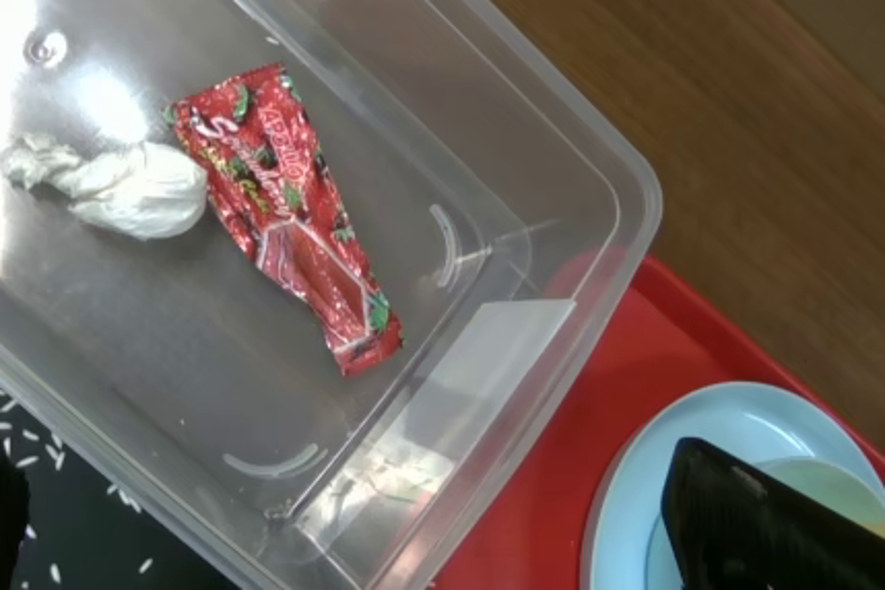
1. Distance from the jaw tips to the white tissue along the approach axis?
~6.2in
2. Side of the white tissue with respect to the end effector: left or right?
left
